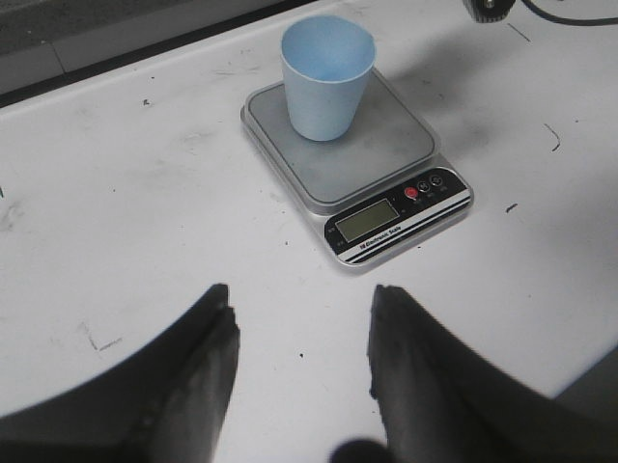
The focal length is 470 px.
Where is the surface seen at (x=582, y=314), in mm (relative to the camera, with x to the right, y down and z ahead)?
(224, 86, 392)

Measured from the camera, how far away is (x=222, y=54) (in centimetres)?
53.1

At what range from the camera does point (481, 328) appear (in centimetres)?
38.1

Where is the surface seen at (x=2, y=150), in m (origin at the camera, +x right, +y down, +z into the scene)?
(-0.286, -0.055, 0.445)

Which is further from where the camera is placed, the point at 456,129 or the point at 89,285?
the point at 456,129

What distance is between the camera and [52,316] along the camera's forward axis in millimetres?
366

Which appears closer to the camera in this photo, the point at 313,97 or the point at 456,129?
the point at 313,97

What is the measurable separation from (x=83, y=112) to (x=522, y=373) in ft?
1.510

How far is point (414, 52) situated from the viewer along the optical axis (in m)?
0.552

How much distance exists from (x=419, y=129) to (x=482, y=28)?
0.753 ft

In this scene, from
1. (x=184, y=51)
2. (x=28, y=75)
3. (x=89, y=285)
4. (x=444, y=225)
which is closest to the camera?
(x=89, y=285)

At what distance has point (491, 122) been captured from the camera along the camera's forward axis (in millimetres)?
500

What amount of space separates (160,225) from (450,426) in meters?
0.371

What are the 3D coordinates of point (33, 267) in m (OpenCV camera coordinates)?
(-0.223, 0.047, 0.386)

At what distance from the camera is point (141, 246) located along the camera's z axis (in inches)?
15.81

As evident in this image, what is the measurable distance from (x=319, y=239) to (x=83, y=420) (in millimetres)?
352

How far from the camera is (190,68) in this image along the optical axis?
1.694 ft

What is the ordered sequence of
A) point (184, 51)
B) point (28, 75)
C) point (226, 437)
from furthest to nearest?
point (184, 51)
point (28, 75)
point (226, 437)

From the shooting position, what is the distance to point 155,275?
389mm

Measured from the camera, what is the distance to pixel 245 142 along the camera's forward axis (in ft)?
1.531

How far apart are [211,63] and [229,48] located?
0.030m

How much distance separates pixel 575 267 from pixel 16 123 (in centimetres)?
53.4

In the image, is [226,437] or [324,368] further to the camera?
[324,368]
